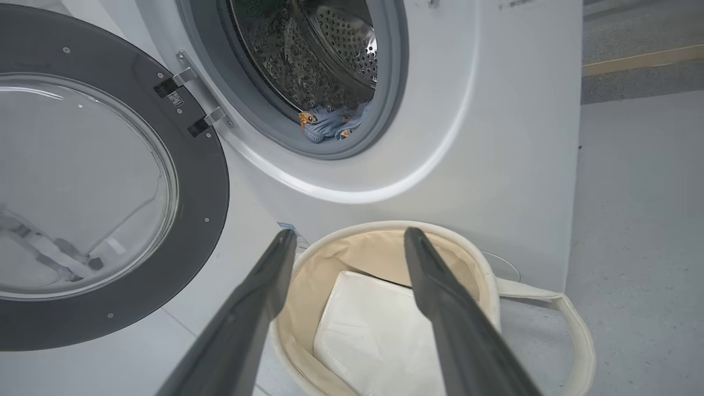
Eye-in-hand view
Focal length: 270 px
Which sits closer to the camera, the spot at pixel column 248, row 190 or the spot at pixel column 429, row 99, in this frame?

The spot at pixel column 429, row 99

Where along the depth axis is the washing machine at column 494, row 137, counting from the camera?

26.2 cm

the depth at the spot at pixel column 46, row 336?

36.0 cm

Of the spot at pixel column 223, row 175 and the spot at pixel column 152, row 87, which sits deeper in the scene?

The spot at pixel column 223, row 175

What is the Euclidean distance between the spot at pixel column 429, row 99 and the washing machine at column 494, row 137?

7.7 cm

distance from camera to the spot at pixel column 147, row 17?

40.4 cm

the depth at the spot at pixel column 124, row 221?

40.3 cm

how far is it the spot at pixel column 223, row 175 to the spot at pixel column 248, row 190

15.1 cm

